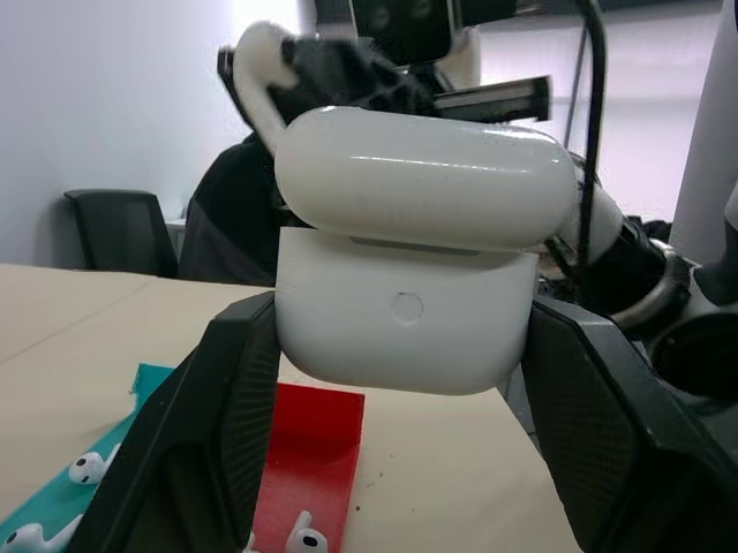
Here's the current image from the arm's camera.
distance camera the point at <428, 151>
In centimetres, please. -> 7.5 cm
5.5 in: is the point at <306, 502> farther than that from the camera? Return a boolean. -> True
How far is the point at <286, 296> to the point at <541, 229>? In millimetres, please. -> 48 mm
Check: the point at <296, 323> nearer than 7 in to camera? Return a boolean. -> True
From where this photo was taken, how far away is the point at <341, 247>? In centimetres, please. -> 8.5 cm
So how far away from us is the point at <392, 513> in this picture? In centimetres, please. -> 26.1 cm
